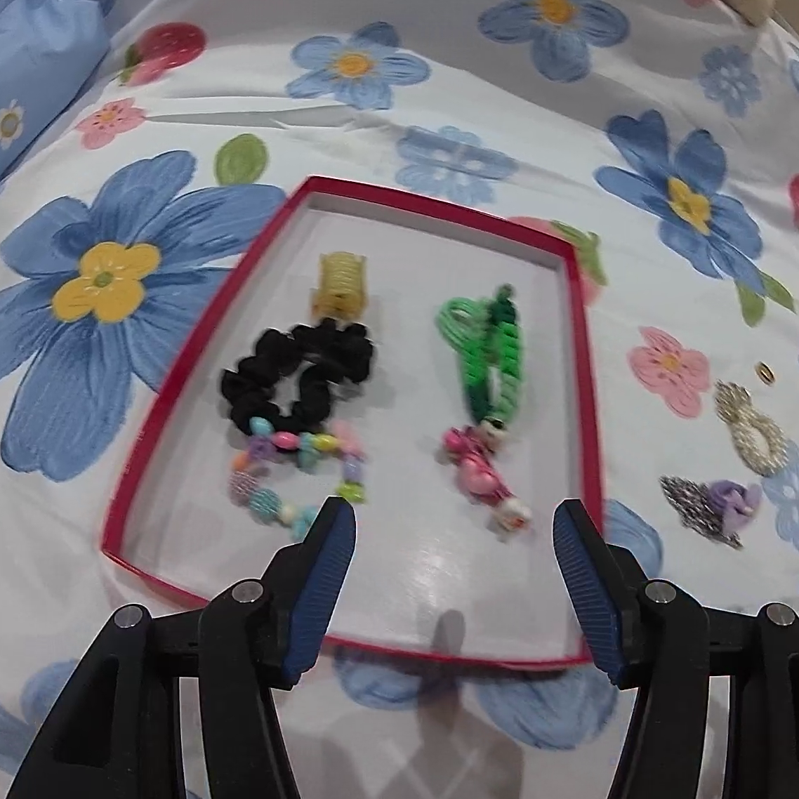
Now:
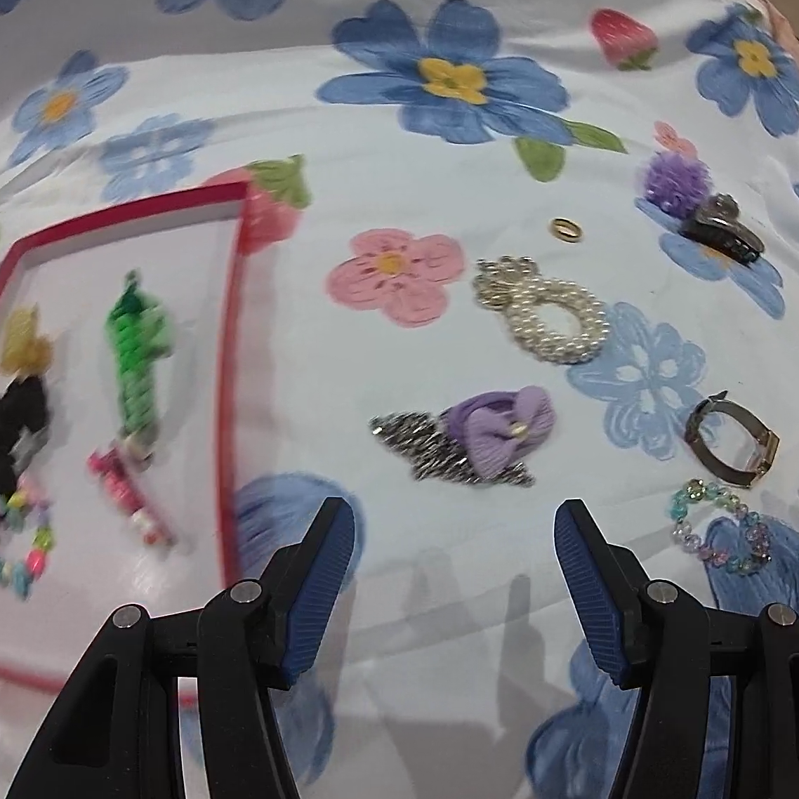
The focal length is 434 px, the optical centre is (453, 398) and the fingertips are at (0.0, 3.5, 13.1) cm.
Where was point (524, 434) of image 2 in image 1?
[750, 515]
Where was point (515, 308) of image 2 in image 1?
[740, 425]
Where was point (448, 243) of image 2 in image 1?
[703, 360]
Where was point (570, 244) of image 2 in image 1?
[766, 386]
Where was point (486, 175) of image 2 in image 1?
[719, 308]
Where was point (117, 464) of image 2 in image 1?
[477, 449]
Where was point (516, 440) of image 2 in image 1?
[744, 517]
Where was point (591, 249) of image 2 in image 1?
[777, 393]
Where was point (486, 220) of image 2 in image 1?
[721, 349]
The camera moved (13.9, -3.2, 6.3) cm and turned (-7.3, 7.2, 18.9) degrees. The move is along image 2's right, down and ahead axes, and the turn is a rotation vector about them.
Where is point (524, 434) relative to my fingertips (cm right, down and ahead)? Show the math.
In image 1: (750, 515)
Lens distortion: too large to triangulate
Depth by eye ≈ 18.8 cm
Right of the camera = (x - centre x) * depth / focal length = (524 - 453) * 18.8 / 434 = 3.1 cm
Down from the camera = (y - centre y) * depth / focal length = (434 - 398) * 18.8 / 434 = 1.6 cm
Offset = (right, down, depth) - fingertips = (3.1, 1.6, 18.8) - (0.0, 3.5, 13.1) = (3.1, -1.9, 5.7) cm
Between the fingers? no
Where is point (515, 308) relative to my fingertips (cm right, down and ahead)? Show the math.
In image 1: (740, 425)
Lens distortion: too large to triangulate
Depth by eye ≈ 23.7 cm
Right of the camera = (x - centre x) * depth / focal length = (515 - 453) * 23.7 / 434 = 3.4 cm
Down from the camera = (y - centre y) * depth / focal length = (308 - 398) * 23.7 / 434 = -4.9 cm
Offset = (right, down, depth) - fingertips = (3.4, -4.9, 23.7) - (0.0, 3.5, 13.1) = (3.4, -8.4, 10.6) cm
Between the fingers? no
